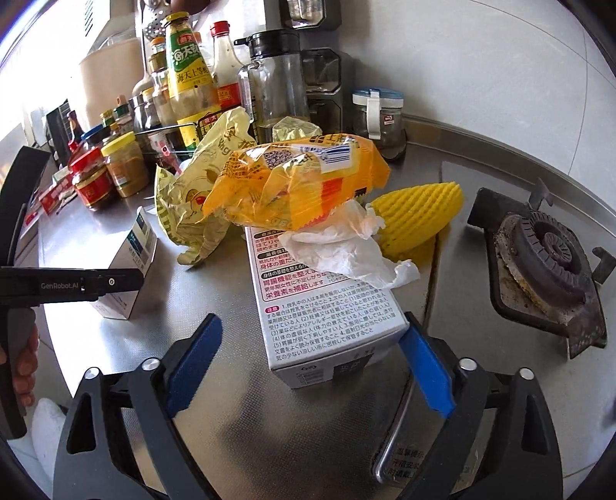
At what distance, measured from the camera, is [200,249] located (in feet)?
0.636

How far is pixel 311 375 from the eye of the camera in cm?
10.2

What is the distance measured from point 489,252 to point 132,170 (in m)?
0.512

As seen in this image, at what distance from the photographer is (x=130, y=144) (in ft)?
0.950

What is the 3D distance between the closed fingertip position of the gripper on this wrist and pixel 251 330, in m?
0.048

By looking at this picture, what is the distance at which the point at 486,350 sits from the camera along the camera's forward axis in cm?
11.1

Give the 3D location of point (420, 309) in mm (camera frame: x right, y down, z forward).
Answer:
(80, 40, 152)

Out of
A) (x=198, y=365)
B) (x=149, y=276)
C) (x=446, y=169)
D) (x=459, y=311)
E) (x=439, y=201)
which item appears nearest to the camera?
(x=198, y=365)

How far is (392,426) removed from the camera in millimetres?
96

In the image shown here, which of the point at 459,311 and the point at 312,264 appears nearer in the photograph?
the point at 312,264

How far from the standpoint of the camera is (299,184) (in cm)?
8.5

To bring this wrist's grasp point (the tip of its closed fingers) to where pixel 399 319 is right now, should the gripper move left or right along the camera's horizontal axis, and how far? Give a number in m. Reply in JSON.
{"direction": "right", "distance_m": 0.036}

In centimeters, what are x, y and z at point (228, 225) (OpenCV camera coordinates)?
(-7.5, -2.7, 21.8)

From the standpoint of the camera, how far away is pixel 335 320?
9.0cm

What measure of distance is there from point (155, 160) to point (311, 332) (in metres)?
0.429

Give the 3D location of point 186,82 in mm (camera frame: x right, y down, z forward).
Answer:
(-153, -216, 213)

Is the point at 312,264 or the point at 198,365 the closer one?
the point at 198,365

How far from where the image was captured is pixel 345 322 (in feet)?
0.293

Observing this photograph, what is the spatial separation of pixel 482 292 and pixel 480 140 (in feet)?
1.114

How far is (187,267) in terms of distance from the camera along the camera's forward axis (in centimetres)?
19.7

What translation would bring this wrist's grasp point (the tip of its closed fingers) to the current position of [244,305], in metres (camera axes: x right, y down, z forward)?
(-0.047, 0.002, 0.037)

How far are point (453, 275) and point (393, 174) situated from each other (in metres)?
0.187

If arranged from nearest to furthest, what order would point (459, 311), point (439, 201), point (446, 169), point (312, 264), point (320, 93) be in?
point (312, 264)
point (459, 311)
point (439, 201)
point (446, 169)
point (320, 93)

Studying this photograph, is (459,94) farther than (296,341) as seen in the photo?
Yes

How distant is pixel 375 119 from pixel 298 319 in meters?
0.305

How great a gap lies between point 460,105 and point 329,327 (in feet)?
1.492

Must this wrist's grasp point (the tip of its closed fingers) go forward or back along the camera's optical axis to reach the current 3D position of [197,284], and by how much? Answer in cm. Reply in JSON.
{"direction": "forward", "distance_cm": 5.3}
